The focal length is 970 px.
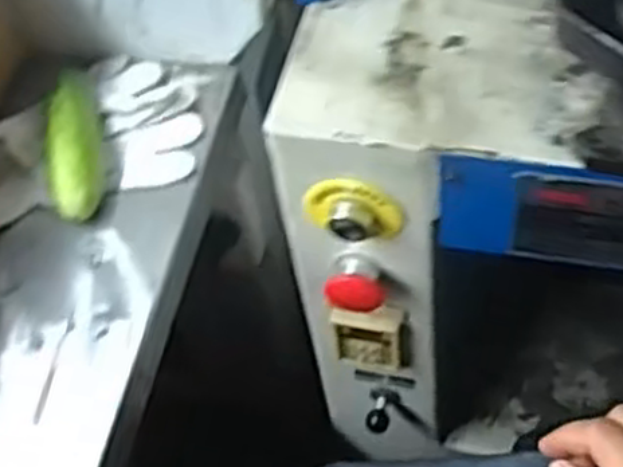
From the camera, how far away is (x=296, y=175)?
1.905ft

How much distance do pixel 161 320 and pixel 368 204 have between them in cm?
20.4

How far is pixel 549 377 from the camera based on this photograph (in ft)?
2.823

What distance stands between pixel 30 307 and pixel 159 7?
262 millimetres

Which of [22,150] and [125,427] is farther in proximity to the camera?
[22,150]

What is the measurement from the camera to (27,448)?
25.30 inches

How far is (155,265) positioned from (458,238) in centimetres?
22.3

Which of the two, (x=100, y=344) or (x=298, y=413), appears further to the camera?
(x=298, y=413)

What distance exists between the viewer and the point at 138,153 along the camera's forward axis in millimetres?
766

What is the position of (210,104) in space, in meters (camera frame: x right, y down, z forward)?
(-0.082, -0.106, 0.796)

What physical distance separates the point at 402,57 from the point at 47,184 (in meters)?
0.309

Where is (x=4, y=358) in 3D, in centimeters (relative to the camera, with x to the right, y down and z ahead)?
(-20.6, 8.4, 68.0)

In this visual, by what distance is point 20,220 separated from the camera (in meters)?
0.741

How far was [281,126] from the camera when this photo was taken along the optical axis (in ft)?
1.817

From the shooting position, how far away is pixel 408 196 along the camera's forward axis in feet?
1.848

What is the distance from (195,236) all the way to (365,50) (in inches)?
9.53

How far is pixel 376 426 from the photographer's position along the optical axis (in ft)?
2.503

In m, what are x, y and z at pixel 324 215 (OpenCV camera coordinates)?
(0.008, -0.011, 0.586)

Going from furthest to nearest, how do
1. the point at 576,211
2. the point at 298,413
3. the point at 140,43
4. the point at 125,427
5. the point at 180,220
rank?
1. the point at 298,413
2. the point at 140,43
3. the point at 180,220
4. the point at 125,427
5. the point at 576,211

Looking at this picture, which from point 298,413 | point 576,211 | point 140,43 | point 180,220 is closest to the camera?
point 576,211

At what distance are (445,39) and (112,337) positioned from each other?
0.987 ft

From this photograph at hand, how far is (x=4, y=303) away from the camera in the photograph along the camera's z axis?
70.3 cm

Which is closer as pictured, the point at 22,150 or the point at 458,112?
the point at 458,112
